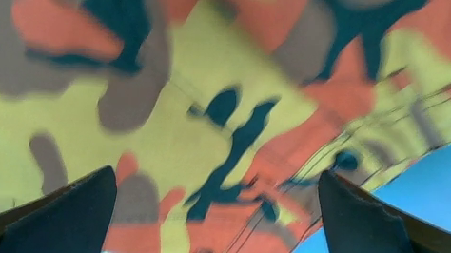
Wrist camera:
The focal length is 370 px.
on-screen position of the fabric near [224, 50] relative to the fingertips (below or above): Above.
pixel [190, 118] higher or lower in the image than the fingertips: Higher.
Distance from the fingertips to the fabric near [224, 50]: 8.7 cm.
